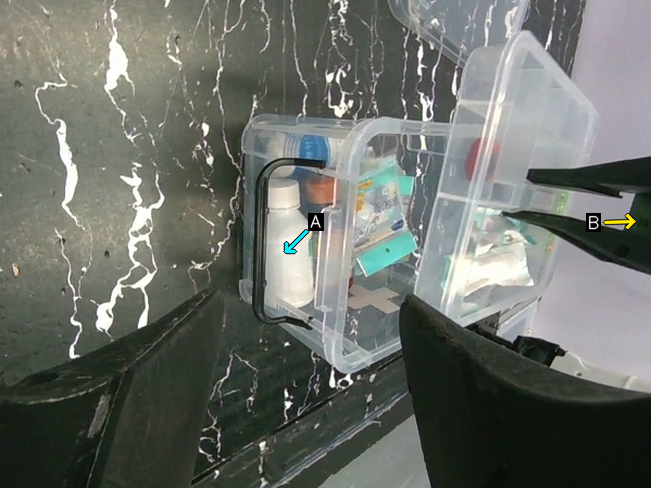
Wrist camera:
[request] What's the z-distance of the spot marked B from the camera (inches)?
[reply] 11.1
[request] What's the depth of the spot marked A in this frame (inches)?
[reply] 12.7
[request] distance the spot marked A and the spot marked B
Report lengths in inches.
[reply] 9.3
